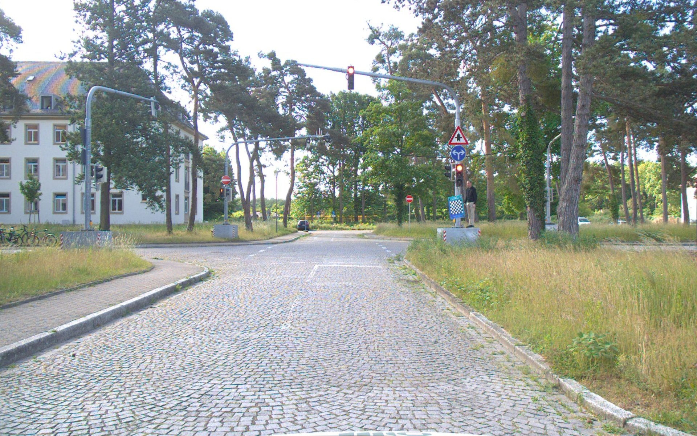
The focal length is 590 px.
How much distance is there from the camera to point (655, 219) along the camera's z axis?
40.7 metres

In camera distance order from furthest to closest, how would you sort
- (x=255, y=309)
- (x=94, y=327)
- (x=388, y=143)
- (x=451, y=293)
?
(x=388, y=143) → (x=451, y=293) → (x=255, y=309) → (x=94, y=327)

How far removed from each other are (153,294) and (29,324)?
3540 mm

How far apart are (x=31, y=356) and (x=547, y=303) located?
6694 millimetres

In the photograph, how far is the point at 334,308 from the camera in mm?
10064

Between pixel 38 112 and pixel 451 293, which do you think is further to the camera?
pixel 38 112

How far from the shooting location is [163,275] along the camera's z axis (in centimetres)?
1561

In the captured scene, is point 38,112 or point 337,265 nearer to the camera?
point 337,265

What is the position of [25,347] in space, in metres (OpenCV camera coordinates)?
(-3.97, 1.53, 7.09)

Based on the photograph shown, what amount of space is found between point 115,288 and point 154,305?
4.93ft

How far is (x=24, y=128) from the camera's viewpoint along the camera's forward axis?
6240cm

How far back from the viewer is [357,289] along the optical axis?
12889mm

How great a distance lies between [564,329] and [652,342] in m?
0.96

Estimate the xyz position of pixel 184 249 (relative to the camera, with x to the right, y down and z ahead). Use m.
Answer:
(-9.06, 1.75, 31.25)

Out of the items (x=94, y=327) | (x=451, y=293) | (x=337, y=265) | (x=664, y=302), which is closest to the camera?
(x=664, y=302)

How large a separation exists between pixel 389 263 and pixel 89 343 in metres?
14.0

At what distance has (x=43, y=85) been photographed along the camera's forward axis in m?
67.4

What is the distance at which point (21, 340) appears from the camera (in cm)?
736

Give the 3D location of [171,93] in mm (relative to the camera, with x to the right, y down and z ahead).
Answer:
(-11638, -7323, 37313)

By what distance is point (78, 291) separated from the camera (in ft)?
39.0

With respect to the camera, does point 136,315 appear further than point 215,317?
Yes

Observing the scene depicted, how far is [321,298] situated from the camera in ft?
37.6

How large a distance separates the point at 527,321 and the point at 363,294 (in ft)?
15.7
